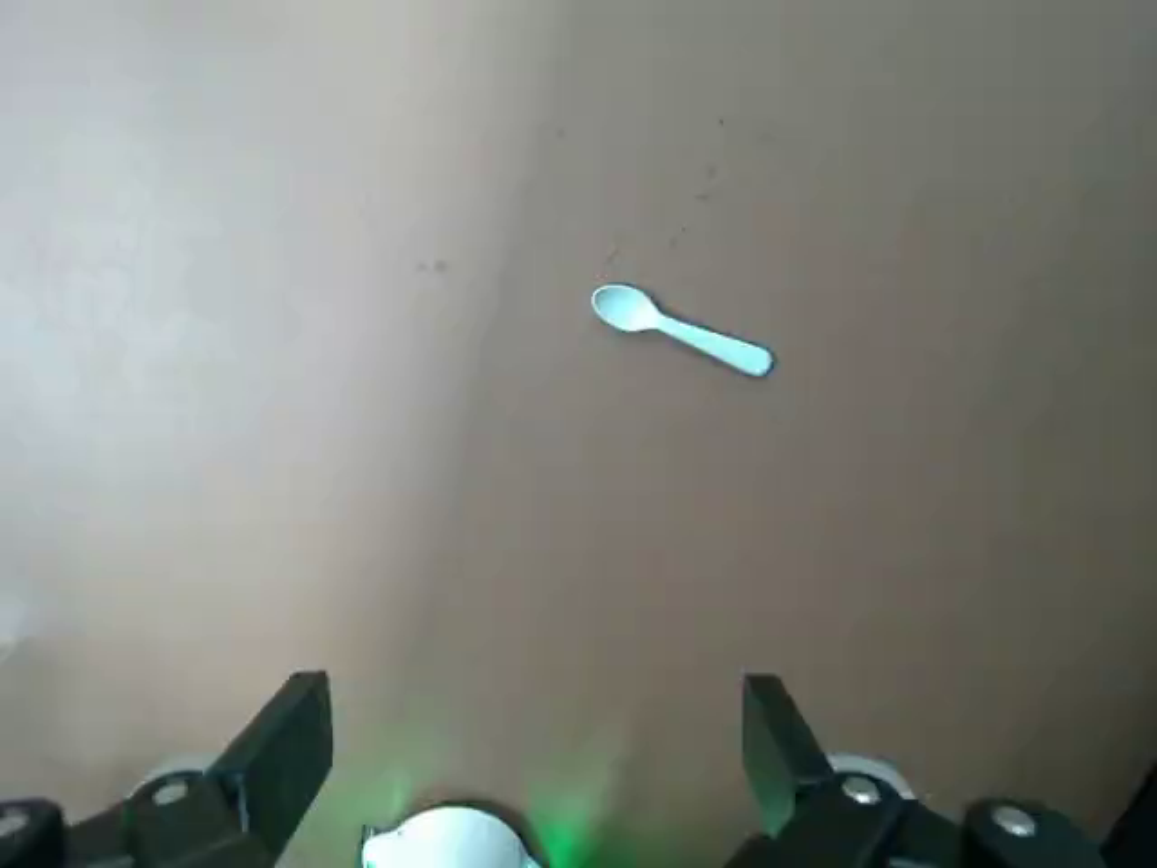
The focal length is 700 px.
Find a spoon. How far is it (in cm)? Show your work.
Location: (620, 306)
Edges: (594, 293), (765, 374)
Size in pixels = √((765 − 594)² + (374 − 293)²) = 189 px
Actual size ≈ 15.6 cm
Depth = focal length × actual size / size in pixels = 700 × 15.6 / 189 = 57.8 cm
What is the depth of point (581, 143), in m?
0.521
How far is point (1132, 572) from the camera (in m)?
0.640
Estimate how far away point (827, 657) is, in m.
0.658
